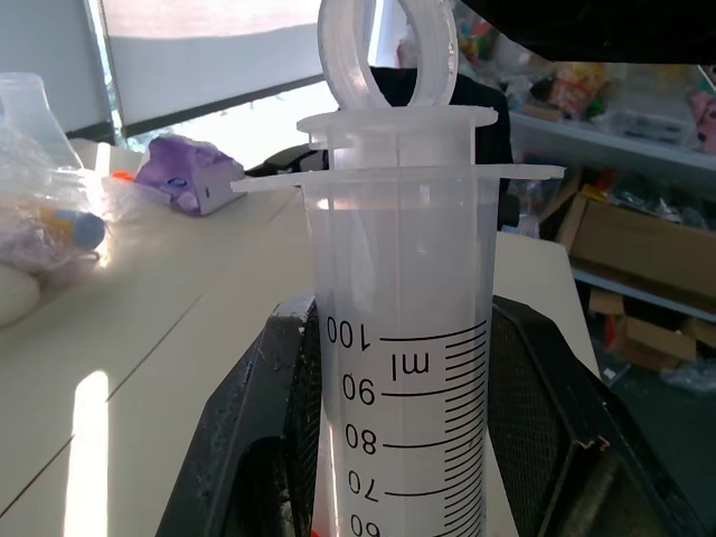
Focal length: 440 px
1. Is the point at (48, 238) farther from the camera than the point at (377, 482)? Reply YES or NO.
YES
2. How far is the point at (101, 224) away from the point at (33, 188) (m)?
0.089
3. Find the difference in distance from the camera, the point at (125, 226) versus the point at (252, 388). I need it in m.
0.451
4. Tell me how far into the scene the point at (33, 188) sits, measured from the camera. I need it in m.
0.440
